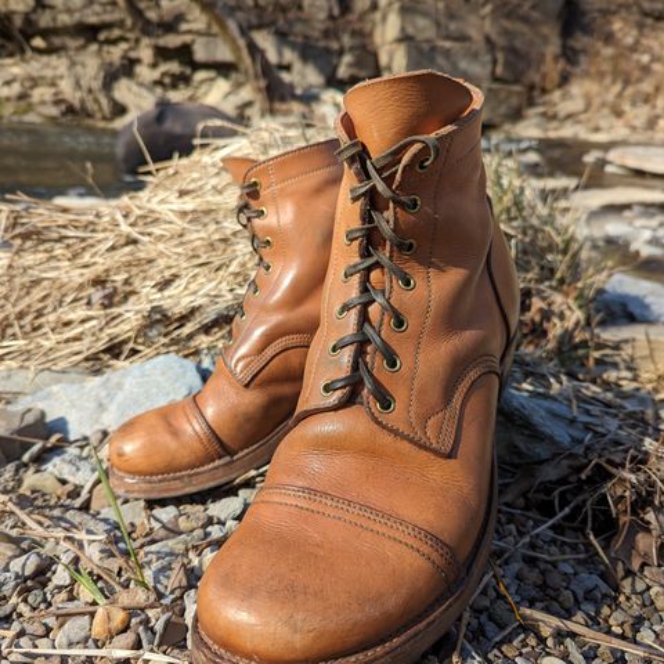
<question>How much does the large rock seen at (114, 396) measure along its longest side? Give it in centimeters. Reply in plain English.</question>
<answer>The estimated length of the large rock seen at (114, 396) is 13.0 cm.</answer>
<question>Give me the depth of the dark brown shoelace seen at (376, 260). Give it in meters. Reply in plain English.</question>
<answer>From the lens, the dark brown shoelace seen at (376, 260) is about 0.487 m away.</answer>
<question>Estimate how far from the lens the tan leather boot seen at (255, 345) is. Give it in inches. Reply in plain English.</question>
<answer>The camera is separated from the tan leather boot seen at (255, 345) by 22.6 in.</answer>
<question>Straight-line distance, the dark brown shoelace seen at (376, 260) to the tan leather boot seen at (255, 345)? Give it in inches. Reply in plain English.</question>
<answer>The 3D distance between the dark brown shoelace seen at (376, 260) and the tan leather boot seen at (255, 345) comes to 4.7 in.</answer>
